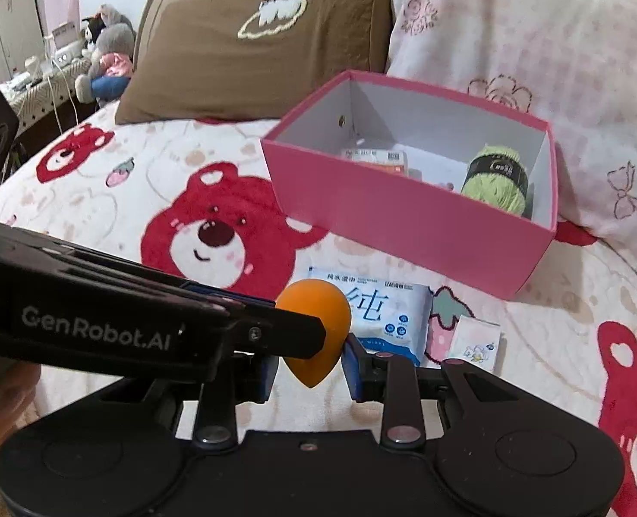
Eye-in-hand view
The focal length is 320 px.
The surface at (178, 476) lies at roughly 1.6 in from the camera.
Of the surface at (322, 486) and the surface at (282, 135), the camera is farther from the surface at (282, 135).
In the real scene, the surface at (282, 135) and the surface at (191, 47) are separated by 17.1 in, point to point.
